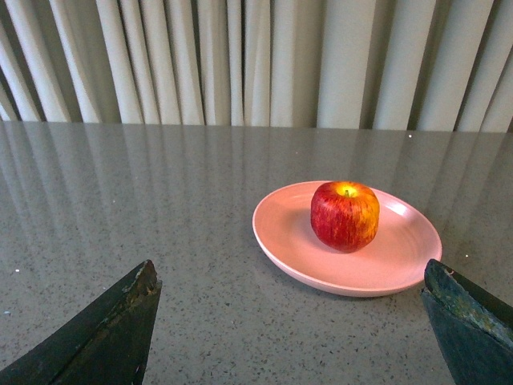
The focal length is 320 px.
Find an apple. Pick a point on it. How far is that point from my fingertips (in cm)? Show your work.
Where the fingertips would meet: pixel (284, 264), depth: about 10.2 cm
Apple: pixel (345, 212), depth: about 30.4 cm
Ahead = object depth - fingertip depth = 30.4 - 10.2 = 20.2 cm
Right of the fingertips: about 7.5 cm
Down from the fingertips: about -0.6 cm
Straight-line distance = sqrt(ahead^2 + right^2 + down^2) = sqrt(20.2^2 + 7.5^2 + (-0.6)^2) = 21.6 cm
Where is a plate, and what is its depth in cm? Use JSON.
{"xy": [389, 266], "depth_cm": 31.8}
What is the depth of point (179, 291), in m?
0.29
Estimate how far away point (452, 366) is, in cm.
8.6
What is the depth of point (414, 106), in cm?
71.2
